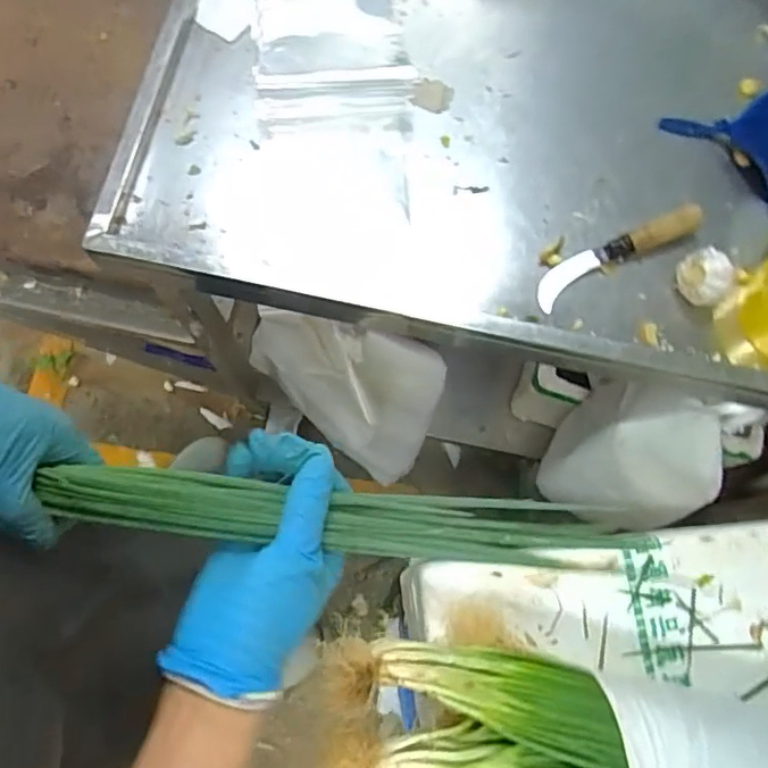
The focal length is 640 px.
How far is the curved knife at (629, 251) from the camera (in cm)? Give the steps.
Opposite edges: (537, 298), (699, 206)
Actual size across the view: about 18.1 cm
Size in pixels = sqrt((699 - 537)^2 + (298 - 206)^2) = 186 px
Depth = focal length * actual size / size in pixels = 640 * 18.1 / 186 = 62.3 cm
